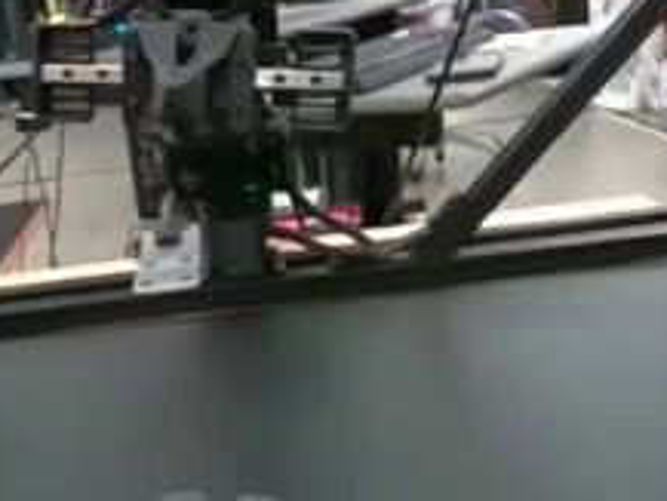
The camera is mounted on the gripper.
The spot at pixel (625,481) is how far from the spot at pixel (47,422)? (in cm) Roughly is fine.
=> Around 32 centimetres.
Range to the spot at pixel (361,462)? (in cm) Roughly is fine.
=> It's roughly 50 centimetres from the lens.
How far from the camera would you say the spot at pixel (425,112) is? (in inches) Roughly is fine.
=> It's roughly 48 inches from the lens.
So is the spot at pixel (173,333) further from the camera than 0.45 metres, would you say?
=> Yes
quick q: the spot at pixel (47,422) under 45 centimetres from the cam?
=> No
